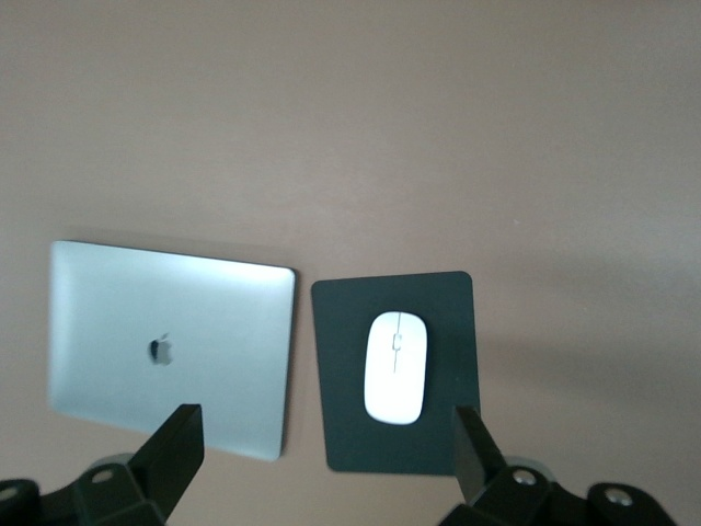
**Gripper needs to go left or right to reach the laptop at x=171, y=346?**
left

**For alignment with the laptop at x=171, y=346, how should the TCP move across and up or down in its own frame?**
left 194 mm, down 53 mm

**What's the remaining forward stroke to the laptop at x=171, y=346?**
about 304 mm

